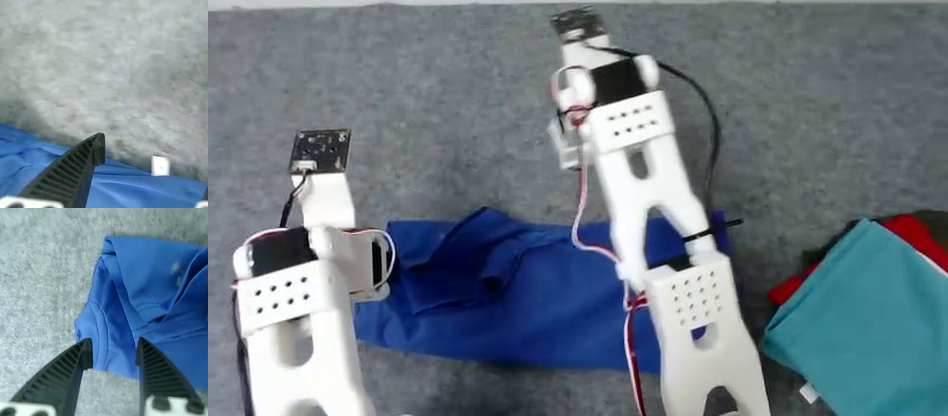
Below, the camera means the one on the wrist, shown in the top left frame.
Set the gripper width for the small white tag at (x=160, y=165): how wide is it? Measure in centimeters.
Something like 1.7 centimeters.
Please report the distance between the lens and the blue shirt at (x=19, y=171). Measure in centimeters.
17.3 centimeters.
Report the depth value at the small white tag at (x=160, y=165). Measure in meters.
Around 0.186 meters.
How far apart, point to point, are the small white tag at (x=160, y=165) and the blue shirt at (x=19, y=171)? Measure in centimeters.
It comes to 12.5 centimeters.
